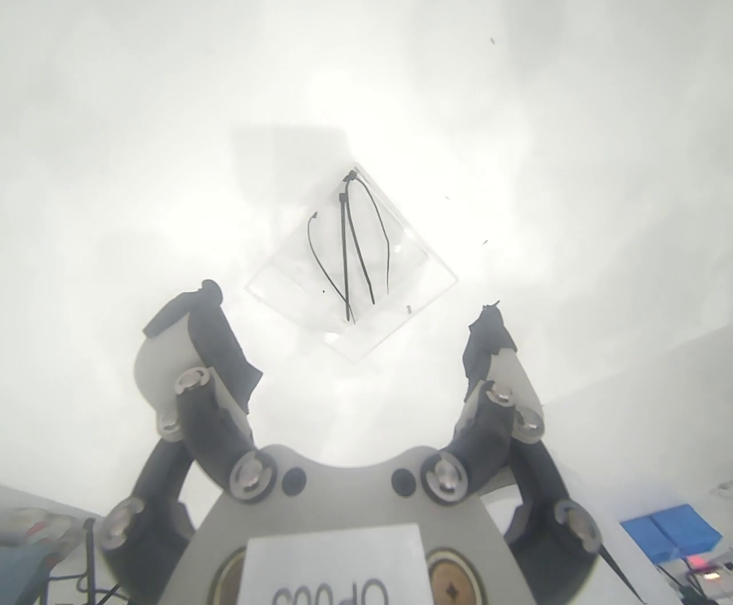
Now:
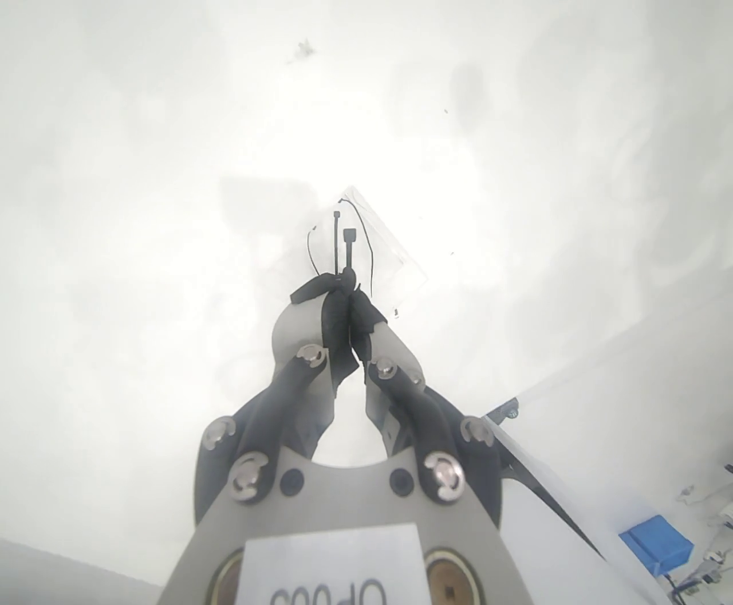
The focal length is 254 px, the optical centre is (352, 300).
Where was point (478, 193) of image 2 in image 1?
[530, 165]
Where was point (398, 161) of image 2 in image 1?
[423, 124]
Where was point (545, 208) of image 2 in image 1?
[621, 185]
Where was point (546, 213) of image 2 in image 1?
[621, 192]
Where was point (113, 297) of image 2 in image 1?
[101, 291]
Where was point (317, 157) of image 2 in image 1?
[316, 122]
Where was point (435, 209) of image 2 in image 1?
[469, 188]
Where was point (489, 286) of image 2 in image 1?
[531, 283]
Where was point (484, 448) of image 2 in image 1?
on the gripper
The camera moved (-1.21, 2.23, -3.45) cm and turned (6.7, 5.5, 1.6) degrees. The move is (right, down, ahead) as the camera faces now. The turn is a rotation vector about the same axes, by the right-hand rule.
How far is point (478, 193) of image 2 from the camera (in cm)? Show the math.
Same point in image 1: (530, 165)
Lens distortion: small
With the camera's turn undone = (530, 165) rotated by (-6.7, -5.5, -1.6) degrees = (485, 203)
Shift in y = 203 − 193 = 10 px
Pixels from centre = 203 − 300 = -97 px
Depth = (focal length × move down − pixels from centre × move ahead) ÷ shift = (254 × 2.23 − (-97) × (-3.45)) ÷ 10 = (566.42 − 334.65) ÷ 10 = 231.77 ÷ 10 = 23.2 cm
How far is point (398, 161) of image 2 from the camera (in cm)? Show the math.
Same point in image 1: (423, 124)
Lens distortion: small
With the camera's turn undone = (423, 124) rotated by (-6.7, -5.5, -1.6) degrees = (389, 166)
Shift in x = 389 − 398 = -9 px, too small to triangulate
Depth by eye ≈ 20.3 cm
